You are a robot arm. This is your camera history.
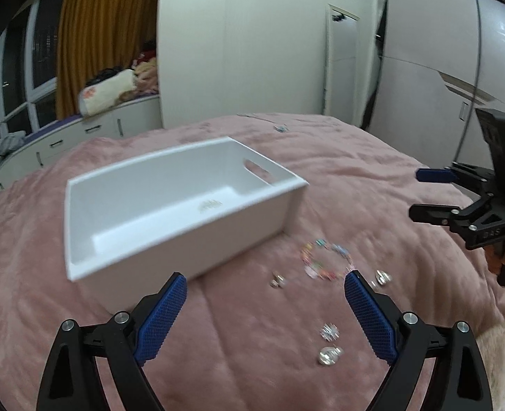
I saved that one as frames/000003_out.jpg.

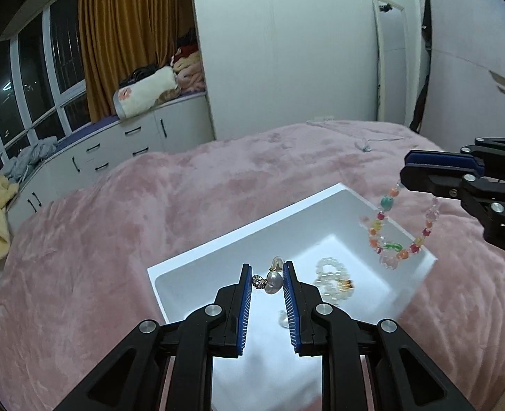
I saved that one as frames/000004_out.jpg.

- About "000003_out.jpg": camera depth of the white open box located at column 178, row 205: 14 inches.
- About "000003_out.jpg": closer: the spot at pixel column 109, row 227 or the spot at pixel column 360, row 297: The spot at pixel column 360, row 297.
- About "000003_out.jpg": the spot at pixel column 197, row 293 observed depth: 9 inches.
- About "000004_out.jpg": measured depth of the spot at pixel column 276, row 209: 16 inches.
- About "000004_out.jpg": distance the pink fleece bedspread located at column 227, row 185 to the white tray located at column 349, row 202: 10 inches.
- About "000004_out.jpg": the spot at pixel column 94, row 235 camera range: 13 inches.
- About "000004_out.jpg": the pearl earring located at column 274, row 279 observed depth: 4 inches.
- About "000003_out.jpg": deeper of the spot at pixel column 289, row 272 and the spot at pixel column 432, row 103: The spot at pixel column 432, row 103.
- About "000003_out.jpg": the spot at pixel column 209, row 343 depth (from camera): 7 inches.
